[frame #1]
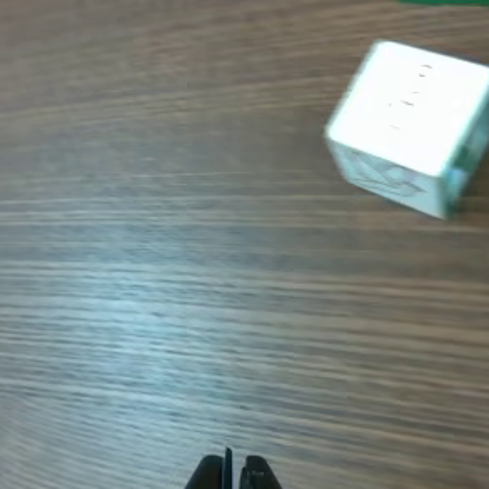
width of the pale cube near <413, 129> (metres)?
0.043 meters.
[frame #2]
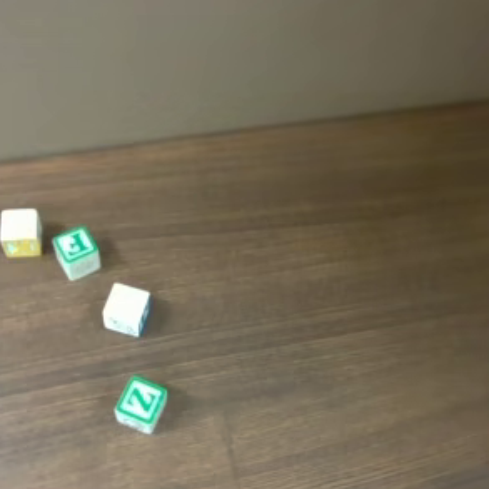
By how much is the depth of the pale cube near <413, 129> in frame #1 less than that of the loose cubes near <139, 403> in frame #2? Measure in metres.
0.270 meters.
